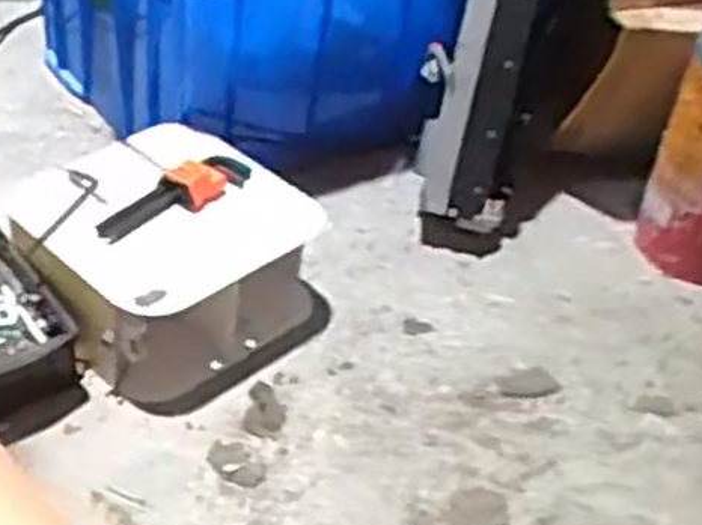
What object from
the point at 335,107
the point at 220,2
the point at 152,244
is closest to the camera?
the point at 152,244

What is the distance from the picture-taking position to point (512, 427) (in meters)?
1.014

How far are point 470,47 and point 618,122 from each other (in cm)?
22.4

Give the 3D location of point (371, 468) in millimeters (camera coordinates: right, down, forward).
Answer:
(16, 182, 959)

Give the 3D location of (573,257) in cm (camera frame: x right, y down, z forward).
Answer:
(23.8, -0.5, 121.2)

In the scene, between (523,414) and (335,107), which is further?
(335,107)

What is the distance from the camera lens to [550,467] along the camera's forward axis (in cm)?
98.0

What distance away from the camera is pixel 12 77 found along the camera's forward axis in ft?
4.475

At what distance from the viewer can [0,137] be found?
4.175 ft

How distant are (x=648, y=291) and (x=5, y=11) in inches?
37.52

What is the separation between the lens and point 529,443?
3.287 ft

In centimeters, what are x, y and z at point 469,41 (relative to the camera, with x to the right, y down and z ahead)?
(12.7, -24.2, 120.2)

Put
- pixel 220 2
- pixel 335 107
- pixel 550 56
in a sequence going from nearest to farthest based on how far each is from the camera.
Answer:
pixel 220 2 → pixel 550 56 → pixel 335 107

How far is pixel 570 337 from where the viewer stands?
1121 mm

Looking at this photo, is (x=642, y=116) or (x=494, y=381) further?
(x=642, y=116)

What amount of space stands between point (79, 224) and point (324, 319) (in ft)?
0.889

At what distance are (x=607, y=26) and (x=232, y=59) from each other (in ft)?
1.287

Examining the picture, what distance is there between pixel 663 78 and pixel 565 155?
158 millimetres

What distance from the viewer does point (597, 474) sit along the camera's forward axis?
982mm

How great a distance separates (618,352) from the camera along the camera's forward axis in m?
1.107

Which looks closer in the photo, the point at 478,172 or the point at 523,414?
the point at 523,414

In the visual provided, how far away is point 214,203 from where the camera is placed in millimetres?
1032

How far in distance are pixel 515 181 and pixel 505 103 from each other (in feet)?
0.292
